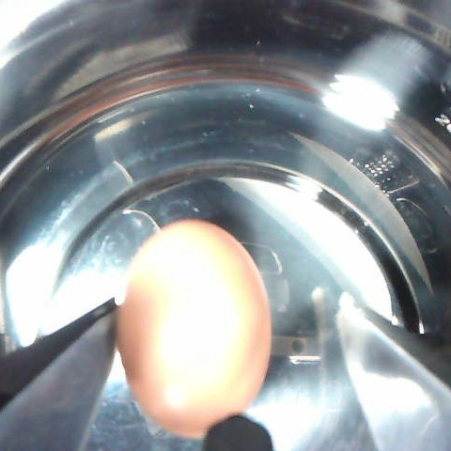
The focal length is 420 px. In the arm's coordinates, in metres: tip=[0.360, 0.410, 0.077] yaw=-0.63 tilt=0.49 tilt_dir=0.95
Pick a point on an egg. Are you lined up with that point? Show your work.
Egg: pixel (194, 324)
Going straight down, the gripper lands at: (230, 306)
Error right in the image: about -0.008 m
Error up in the image: about -0.002 m
Image right, in the arm's axes = (cos(yaw), sin(yaw)) = (cos(-0.63), sin(-0.63)) = (0.808, -0.589)
Image up, in the arm's axes = (-sin(yaw), cos(yaw)) = (0.589, 0.808)
Move = error right * image right + error up * image up = -0.008 * (0.808, -0.589) + (-0.002) * (0.589, 0.808) = (-0.008, 0.003) m
New position = tip + move = (0.360, 0.410) + (-0.008, 0.003) = (0.352, 0.413) m
Length of the move = sqrt((-0.008)^2 + 0.003^2) = 0.009 m
Lined up (within 0.02 m)? 0.009 < 0.02, so yes
